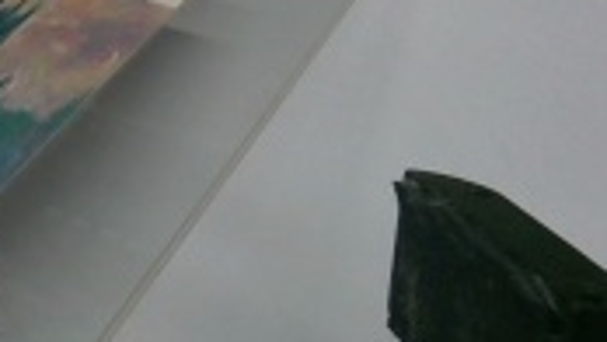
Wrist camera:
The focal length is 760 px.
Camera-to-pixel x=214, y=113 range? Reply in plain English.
Pixel x=214, y=113 has a depth from the camera of 0.248 metres.
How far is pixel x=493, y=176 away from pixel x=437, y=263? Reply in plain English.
In the real scene, pixel x=493, y=176 and pixel x=437, y=263 are separated by 0.147 metres, point to point.
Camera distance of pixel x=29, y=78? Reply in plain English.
Pixel x=29, y=78 has a depth from the camera of 0.208 metres.
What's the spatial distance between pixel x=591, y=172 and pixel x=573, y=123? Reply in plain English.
Measured in 3D, the distance from pixel x=591, y=172 to pixel x=573, y=123 is 0.017 metres.
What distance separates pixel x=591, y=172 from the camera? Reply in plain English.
The range from the camera to pixel x=591, y=172 is 0.233 metres.
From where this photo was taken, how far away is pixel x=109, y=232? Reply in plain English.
As far as I can tell, pixel x=109, y=232 is 0.223 metres from the camera.
